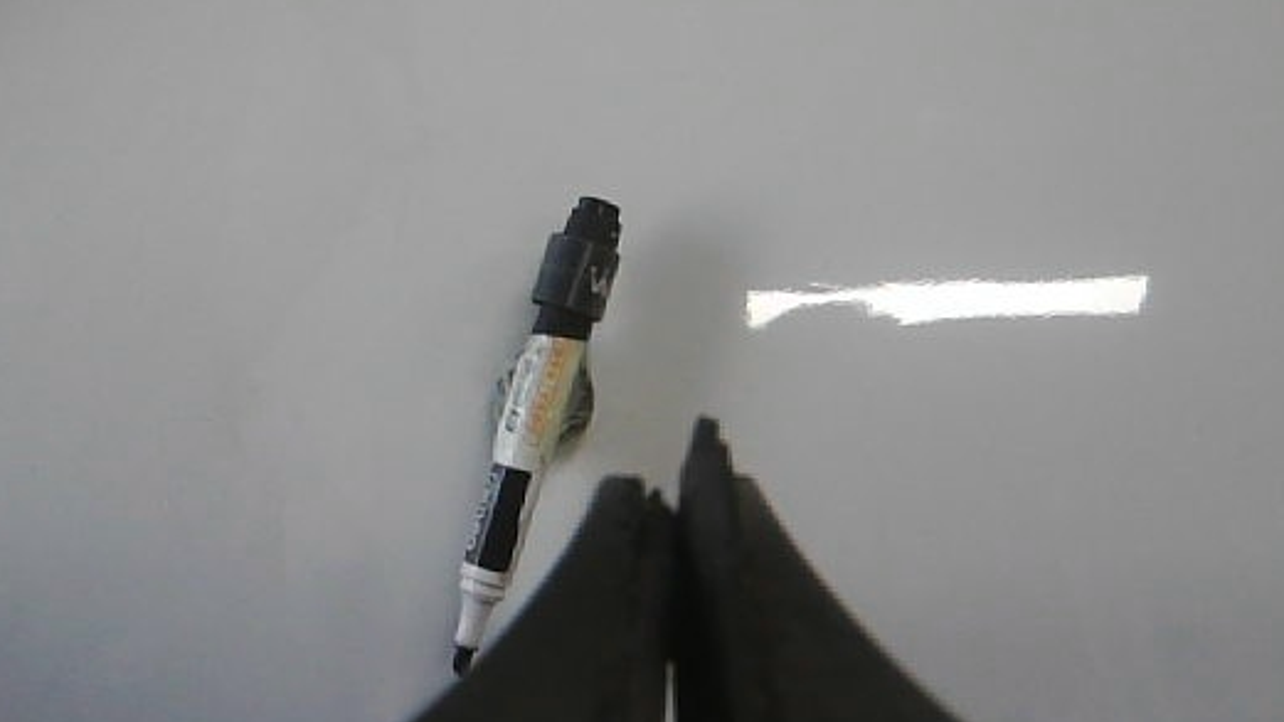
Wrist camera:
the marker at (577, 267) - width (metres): 0.017
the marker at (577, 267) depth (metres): 0.343
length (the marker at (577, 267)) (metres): 0.143
